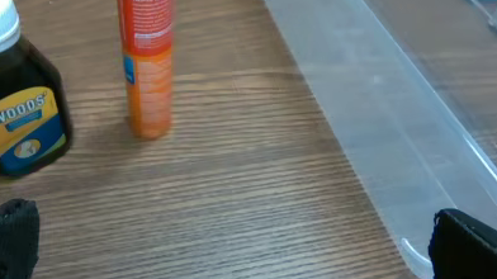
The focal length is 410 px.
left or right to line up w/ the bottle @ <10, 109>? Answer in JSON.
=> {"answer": "left"}
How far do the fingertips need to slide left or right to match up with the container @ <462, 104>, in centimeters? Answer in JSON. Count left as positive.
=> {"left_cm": -17.7}
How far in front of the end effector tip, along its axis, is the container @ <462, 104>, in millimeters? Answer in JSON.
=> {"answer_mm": 206}
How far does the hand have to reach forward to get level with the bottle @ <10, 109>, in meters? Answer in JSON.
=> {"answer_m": 0.101}
